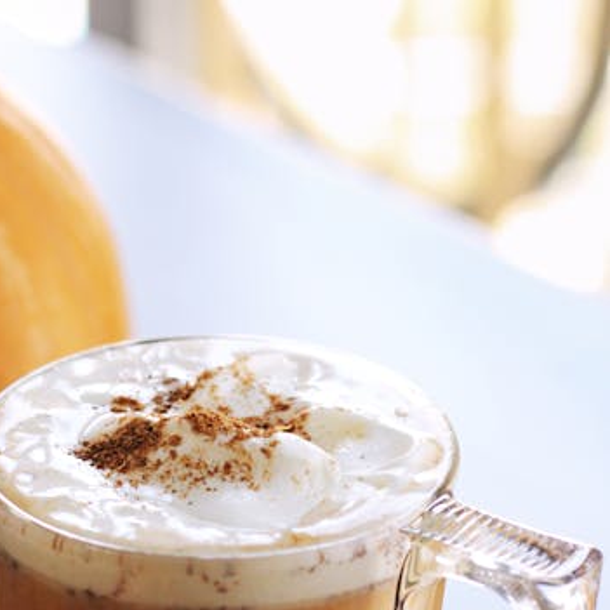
The estimated depth of the spot at pixel (179,596) from the camera is thirty-five centimetres.
From the viewpoint of this photo, the foam layer is thirty-seven centimetres away.
The photo places the glass mug rim near (221,553) at a depth of thirty-five centimetres.
The distance from the camera to the ground spice on foam is thirty-seven centimetres.
The spot at pixel (113,596) is at a depth of thirty-five centimetres.
In this image, the depth of the spot at pixel (336,364) is roughly forty centimetres.
The 3D distance between the ground spice on foam near (211,423) and the foam layer near (214,464) comes to one centimetre.
